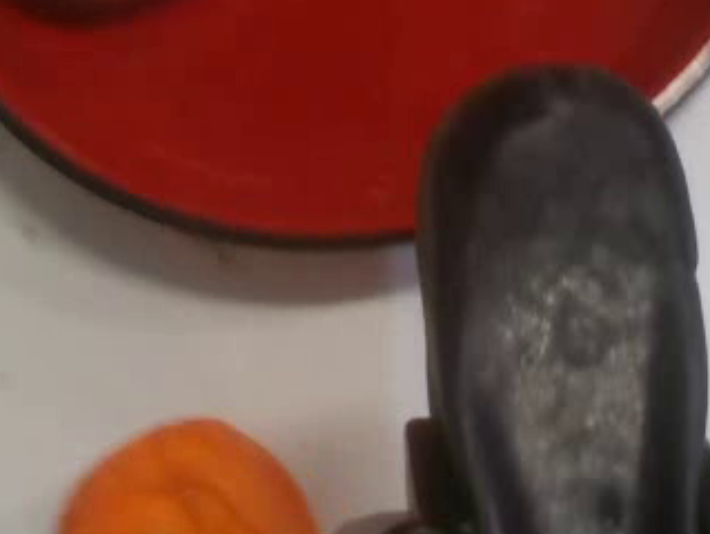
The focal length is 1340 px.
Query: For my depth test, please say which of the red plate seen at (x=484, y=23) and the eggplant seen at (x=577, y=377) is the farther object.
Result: The red plate, it's more distant.
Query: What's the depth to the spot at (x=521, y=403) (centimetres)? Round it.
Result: Around 15 centimetres.
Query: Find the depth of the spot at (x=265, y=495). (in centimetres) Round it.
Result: 30 centimetres or so.
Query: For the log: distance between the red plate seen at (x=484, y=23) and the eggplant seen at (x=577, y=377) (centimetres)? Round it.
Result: Around 23 centimetres, point to point.
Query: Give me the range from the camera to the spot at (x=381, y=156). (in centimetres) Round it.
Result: Approximately 36 centimetres.
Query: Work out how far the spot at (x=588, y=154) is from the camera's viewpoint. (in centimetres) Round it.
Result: Maybe 17 centimetres.
